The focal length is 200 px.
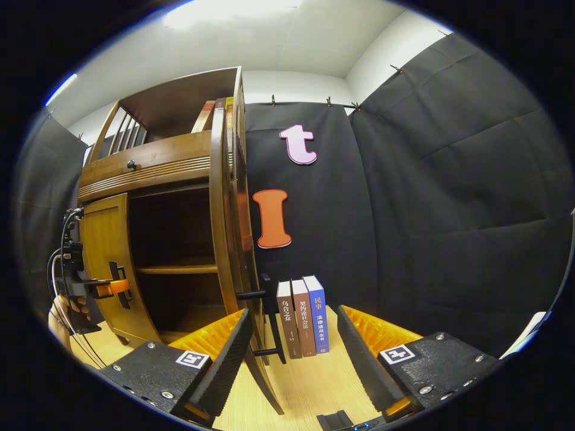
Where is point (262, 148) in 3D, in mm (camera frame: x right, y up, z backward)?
(-140, 420, -1000)

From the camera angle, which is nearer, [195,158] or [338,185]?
[195,158]

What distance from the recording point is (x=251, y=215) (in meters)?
0.944

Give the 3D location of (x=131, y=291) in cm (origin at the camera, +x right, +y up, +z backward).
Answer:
(-41.8, -22.6, -34.7)

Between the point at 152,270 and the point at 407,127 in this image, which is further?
the point at 407,127

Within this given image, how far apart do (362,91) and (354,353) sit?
7.635ft

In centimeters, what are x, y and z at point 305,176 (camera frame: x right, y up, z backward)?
(9.8, 24.0, -101.0)

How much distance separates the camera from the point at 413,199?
2.445ft

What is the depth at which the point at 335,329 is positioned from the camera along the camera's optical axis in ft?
1.982

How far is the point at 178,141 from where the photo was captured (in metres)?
0.417

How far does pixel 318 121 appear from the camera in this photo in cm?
107.8

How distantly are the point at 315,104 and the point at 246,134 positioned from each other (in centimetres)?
55.9

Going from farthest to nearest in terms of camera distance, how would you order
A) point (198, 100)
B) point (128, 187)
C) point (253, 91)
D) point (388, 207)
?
point (253, 91) > point (388, 207) > point (198, 100) > point (128, 187)

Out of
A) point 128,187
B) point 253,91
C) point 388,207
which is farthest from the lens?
point 253,91

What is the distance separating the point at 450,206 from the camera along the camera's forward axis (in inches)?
21.95

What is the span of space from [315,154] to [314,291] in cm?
84.9

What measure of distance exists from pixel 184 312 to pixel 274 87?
2.257 meters

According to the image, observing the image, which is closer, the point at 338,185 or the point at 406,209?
the point at 406,209

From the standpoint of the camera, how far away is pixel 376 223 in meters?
0.984

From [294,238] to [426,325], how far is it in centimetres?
85.2

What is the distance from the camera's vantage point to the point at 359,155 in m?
1.050

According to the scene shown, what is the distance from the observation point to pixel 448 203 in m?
0.566

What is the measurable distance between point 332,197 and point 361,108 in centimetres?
76.2
